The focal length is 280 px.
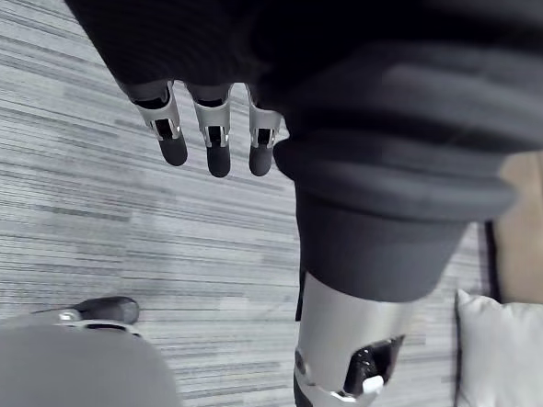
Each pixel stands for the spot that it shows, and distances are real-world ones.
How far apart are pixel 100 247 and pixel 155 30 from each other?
55.9cm

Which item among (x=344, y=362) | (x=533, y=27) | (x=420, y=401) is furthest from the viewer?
(x=420, y=401)

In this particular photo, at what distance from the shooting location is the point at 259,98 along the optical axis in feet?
0.230

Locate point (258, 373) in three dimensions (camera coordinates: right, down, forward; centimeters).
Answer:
(-3.1, 39.6, 64.1)

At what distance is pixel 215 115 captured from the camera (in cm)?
14.9

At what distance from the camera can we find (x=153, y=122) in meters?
0.141

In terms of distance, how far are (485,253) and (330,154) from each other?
1362 millimetres

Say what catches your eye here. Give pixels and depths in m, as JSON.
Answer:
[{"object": "white cushion", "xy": [509, 356], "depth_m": 0.856}]

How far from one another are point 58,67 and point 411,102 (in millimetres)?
695

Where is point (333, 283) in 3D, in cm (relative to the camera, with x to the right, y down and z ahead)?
(1.5, 1.9, 6.6)

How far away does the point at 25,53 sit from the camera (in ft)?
1.689

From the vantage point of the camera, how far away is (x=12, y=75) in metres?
0.501

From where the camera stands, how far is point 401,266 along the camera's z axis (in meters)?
0.062

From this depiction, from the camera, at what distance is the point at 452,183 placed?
0.055 metres

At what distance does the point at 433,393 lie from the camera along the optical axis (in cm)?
93.8

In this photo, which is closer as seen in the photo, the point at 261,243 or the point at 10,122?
the point at 10,122

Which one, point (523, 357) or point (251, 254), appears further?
point (523, 357)

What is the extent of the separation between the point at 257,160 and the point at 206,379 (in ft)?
1.917
